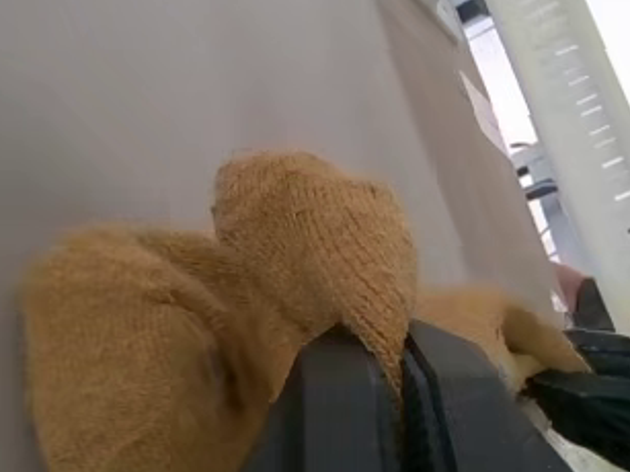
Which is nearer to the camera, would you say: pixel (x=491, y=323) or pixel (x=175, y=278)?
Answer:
pixel (x=175, y=278)
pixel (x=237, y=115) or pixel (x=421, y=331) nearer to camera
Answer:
pixel (x=421, y=331)
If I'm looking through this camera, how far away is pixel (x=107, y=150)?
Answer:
approx. 6.8 in
